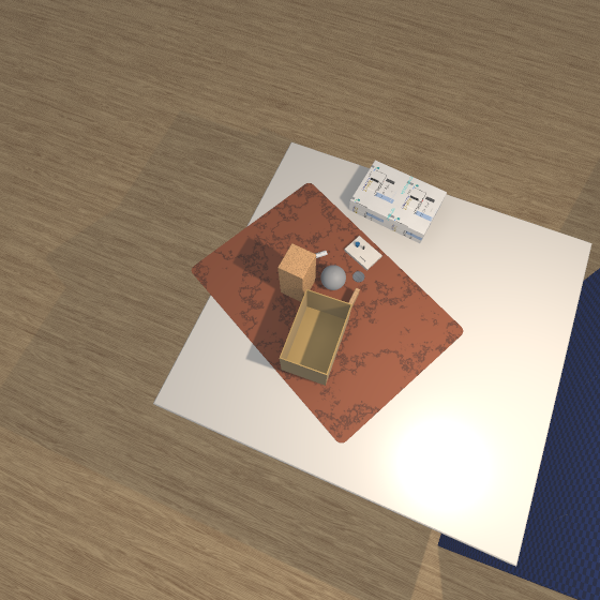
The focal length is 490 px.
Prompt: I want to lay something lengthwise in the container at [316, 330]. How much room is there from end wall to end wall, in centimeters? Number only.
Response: 14

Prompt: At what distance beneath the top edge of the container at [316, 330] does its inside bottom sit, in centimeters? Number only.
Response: 9

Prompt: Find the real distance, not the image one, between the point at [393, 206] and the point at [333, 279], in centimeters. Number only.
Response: 22

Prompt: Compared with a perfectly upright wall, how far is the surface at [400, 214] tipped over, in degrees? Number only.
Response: 90

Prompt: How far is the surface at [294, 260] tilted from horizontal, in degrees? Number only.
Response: 0

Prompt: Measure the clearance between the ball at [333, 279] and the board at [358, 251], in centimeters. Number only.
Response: 5

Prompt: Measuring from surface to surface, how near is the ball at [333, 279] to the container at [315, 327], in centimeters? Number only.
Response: 4

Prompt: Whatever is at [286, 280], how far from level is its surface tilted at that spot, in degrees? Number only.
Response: 90

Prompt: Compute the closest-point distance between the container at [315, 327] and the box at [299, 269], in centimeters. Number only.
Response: 1

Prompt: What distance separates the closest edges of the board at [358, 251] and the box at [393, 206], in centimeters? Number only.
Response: 5

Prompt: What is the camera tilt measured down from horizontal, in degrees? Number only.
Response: 68

